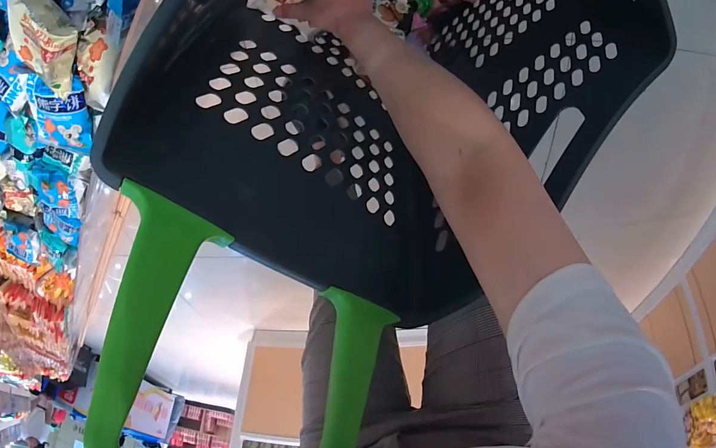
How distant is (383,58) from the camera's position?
33.4cm

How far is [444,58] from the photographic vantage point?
578 millimetres

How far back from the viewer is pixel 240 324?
6.643 feet

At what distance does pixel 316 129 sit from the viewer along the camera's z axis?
1.356 feet

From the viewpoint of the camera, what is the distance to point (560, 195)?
340 mm

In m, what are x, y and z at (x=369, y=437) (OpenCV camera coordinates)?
(0.025, 0.292, 0.445)

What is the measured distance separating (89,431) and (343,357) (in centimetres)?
23.6

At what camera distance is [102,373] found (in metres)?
0.188

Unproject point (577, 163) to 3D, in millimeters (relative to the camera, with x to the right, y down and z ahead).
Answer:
(232, -56, 334)

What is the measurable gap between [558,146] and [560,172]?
31 millimetres

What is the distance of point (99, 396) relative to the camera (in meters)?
0.181

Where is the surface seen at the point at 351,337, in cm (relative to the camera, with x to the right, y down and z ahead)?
(-0.4, 11.1, 35.0)

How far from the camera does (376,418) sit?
0.463 m

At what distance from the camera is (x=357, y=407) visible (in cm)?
32.3
